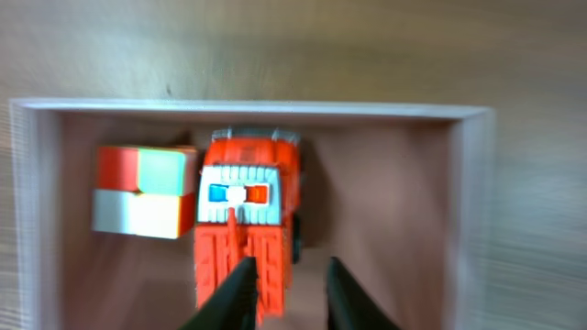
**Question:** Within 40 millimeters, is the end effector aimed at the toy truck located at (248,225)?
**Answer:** yes

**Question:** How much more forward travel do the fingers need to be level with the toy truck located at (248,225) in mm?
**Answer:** 46 millimeters

